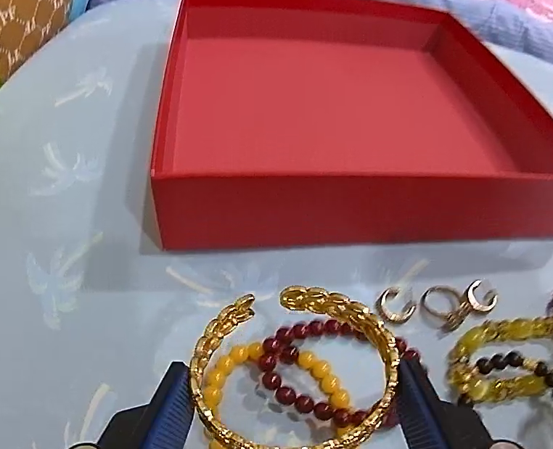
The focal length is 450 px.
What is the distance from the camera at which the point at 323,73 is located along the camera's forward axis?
0.338 meters

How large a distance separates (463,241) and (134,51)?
29.4 cm

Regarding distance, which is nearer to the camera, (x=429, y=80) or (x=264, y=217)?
(x=264, y=217)

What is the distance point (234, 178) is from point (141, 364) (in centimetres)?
8.5

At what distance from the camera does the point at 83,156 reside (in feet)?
0.826

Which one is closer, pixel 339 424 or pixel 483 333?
pixel 339 424

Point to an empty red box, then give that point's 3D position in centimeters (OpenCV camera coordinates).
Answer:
(349, 107), at (5.1, -8.4, 30.9)

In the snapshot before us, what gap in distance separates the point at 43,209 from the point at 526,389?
0.260 meters

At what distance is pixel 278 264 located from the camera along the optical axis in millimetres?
212

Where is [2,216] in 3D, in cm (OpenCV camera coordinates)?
(-15.2, -0.7, 21.4)

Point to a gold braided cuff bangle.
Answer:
(291, 441)

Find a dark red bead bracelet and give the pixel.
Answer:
(291, 390)

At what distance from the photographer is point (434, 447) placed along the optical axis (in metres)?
0.076

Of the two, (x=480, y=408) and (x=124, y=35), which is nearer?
(x=480, y=408)

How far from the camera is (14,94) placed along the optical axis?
29.4cm

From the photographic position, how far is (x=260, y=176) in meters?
0.177

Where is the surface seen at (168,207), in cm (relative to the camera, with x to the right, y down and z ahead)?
(-4.5, -0.8, 18.4)

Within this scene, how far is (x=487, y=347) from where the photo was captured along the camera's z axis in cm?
19.1

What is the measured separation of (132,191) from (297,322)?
118 mm

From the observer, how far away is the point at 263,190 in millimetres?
183
